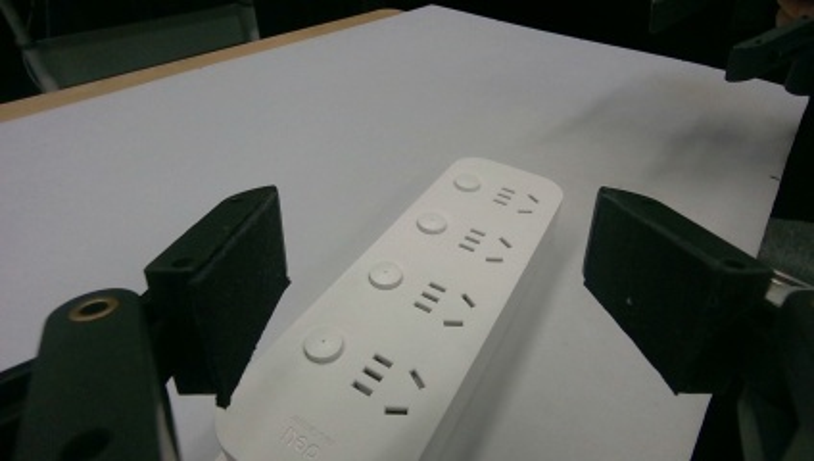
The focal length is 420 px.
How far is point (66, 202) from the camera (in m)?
0.28
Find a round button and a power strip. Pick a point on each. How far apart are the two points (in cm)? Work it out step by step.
Round button: at (323, 344), depth ≈ 15.8 cm
Power strip: at (358, 388), depth ≈ 14.6 cm
Difference across the image ≈ 1.9 cm
Depth difference = 15.8 − 14.6 = 1.2 cm
Total distance = √(difference across the image² + depth difference²) = √(1.9² + 1.2²) = 2.2 cm
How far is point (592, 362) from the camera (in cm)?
18.7
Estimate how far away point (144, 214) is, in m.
0.27
